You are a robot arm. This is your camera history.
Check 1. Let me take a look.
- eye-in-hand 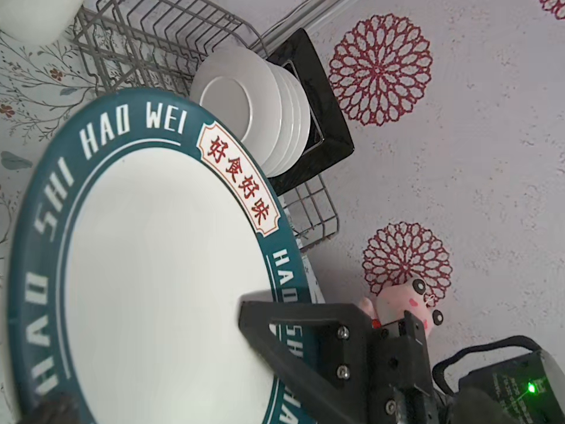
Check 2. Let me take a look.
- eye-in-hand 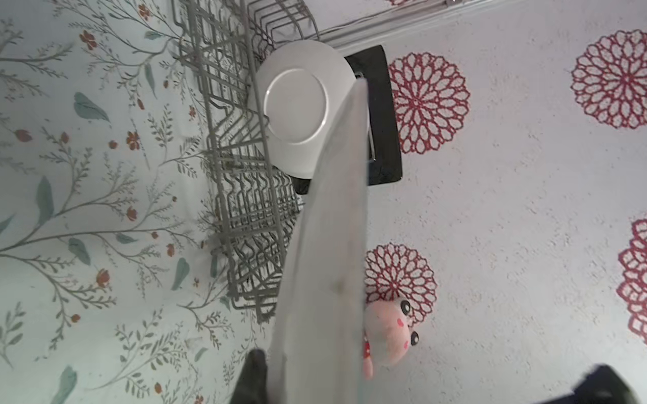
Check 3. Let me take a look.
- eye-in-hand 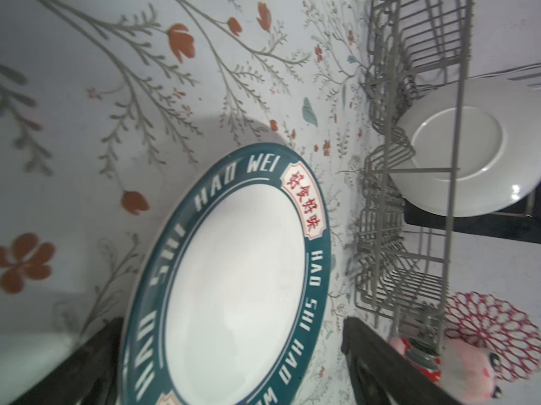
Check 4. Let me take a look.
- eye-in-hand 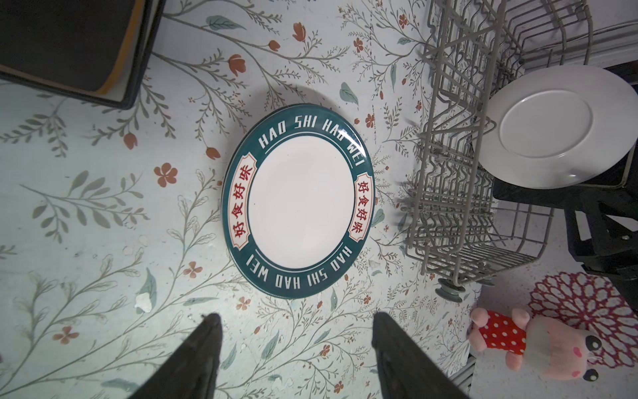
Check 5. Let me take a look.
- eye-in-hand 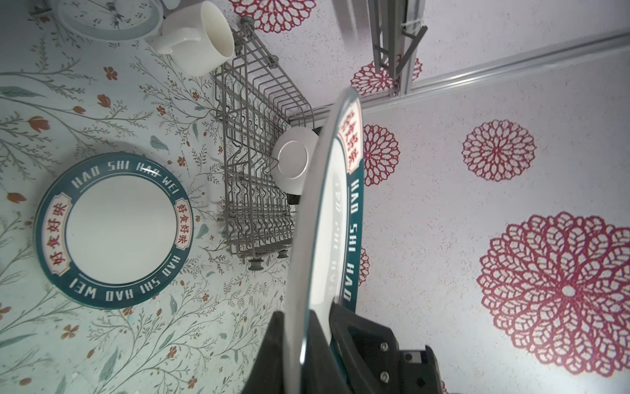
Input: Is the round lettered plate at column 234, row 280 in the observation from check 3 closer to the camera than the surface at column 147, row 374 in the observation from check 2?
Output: Yes.
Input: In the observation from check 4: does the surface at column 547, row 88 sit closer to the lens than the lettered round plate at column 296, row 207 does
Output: No.
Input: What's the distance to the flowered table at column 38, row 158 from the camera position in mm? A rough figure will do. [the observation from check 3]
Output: 61 millimetres.
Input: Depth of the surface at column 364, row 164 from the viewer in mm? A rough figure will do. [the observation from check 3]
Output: 291 millimetres.
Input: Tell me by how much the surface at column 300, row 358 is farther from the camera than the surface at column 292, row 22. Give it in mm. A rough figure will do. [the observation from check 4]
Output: 62 millimetres.
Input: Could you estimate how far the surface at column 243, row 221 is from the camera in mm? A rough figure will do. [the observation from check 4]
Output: 192 millimetres.
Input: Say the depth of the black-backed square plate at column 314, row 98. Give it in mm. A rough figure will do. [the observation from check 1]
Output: 617 millimetres.
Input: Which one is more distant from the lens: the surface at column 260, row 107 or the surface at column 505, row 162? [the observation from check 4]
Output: The surface at column 505, row 162.
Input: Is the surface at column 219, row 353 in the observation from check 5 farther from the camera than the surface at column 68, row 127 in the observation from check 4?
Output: Yes.
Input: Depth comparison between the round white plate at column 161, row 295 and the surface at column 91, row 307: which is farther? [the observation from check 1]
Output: The round white plate at column 161, row 295.
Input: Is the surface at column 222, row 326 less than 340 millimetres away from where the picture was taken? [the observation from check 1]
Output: Yes.
